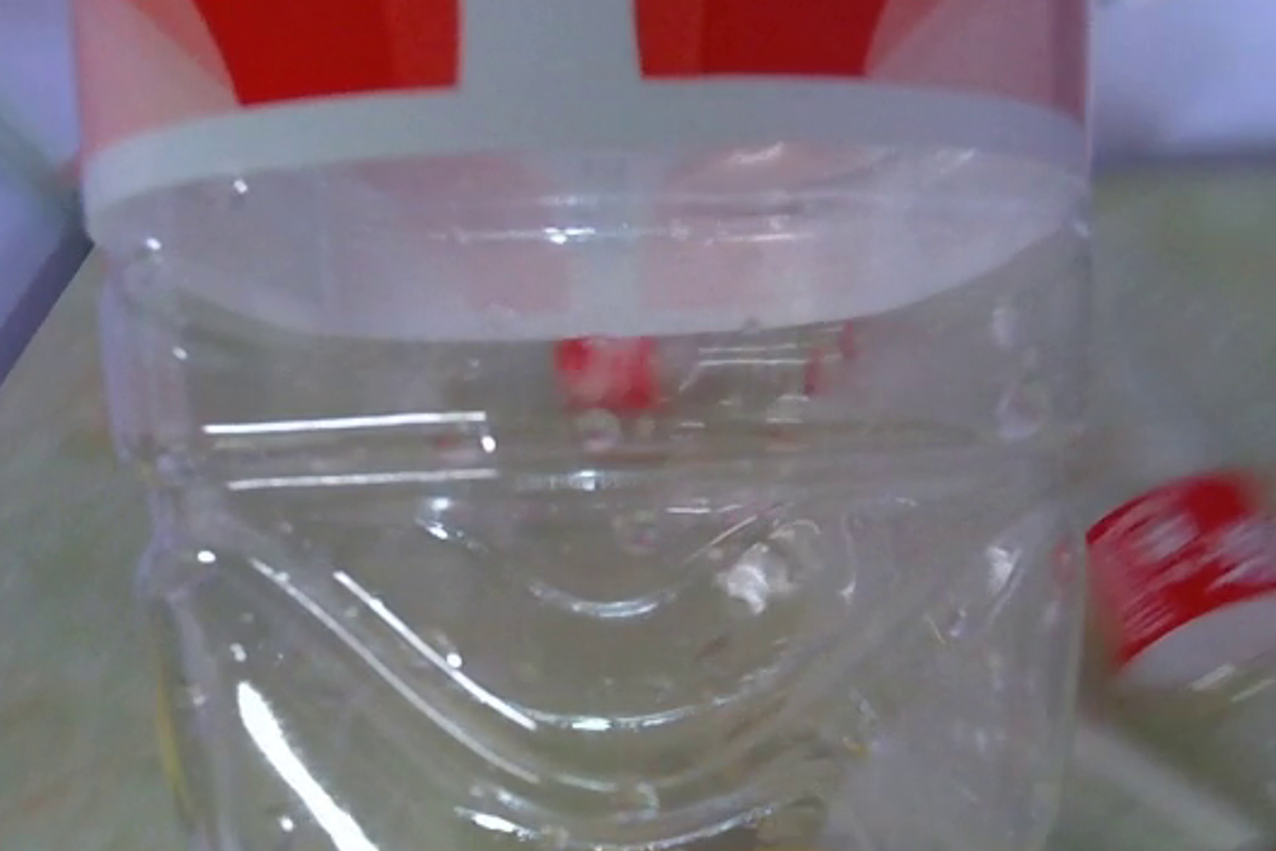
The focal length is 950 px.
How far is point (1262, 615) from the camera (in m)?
0.28
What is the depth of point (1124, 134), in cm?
44.3
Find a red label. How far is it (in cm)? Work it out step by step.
Pixel: (1192, 550)
Edges: (1159, 490), (1211, 609)
Apparent size = √((1211 − 1159)² + (609 − 490)²) = 130 px
Physical size ≈ 4.3 cm
Depth = focal length × physical size ÷ apparent size = 950 × 4.3 ÷ 130 = 31.4 cm
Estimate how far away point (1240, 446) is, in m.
0.37
